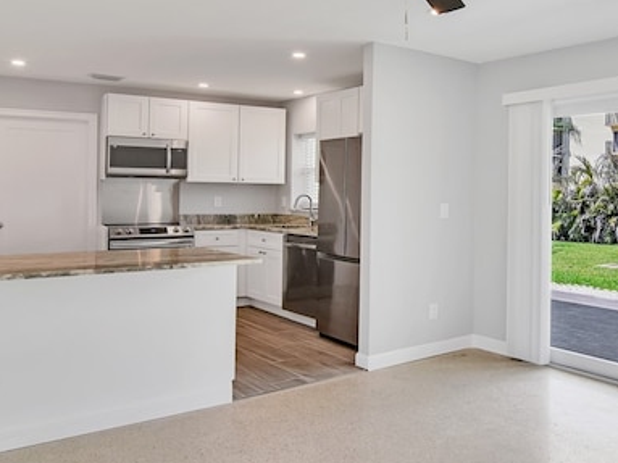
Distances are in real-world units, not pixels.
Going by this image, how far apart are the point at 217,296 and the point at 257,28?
1834 mm

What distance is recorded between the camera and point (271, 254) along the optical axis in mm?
6382

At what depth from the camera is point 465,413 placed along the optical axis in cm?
357

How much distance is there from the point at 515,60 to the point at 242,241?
3.55m

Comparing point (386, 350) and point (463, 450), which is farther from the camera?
point (386, 350)

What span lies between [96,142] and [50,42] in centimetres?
197

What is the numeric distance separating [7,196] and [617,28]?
18.8ft

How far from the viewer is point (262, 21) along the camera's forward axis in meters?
3.91

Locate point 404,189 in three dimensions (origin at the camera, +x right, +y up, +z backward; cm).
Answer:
(75, 33, -458)

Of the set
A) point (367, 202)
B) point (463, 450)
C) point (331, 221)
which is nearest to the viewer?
point (463, 450)

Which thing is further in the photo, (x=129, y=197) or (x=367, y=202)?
(x=129, y=197)

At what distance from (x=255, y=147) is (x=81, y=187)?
6.32ft

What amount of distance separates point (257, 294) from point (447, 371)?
2.82 meters

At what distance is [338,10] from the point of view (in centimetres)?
359

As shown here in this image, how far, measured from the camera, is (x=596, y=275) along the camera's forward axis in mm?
4277

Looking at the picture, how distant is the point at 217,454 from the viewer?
3083mm

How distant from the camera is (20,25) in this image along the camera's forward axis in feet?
13.8

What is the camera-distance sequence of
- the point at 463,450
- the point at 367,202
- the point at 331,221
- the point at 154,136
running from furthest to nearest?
the point at 154,136
the point at 331,221
the point at 367,202
the point at 463,450

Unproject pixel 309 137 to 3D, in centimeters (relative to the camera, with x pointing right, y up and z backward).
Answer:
(1, 113, -713)

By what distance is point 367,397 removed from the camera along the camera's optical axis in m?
3.87

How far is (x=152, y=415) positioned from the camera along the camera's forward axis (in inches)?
141

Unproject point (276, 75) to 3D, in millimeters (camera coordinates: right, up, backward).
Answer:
(-301, 1509, -5686)

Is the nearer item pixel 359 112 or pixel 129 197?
pixel 359 112
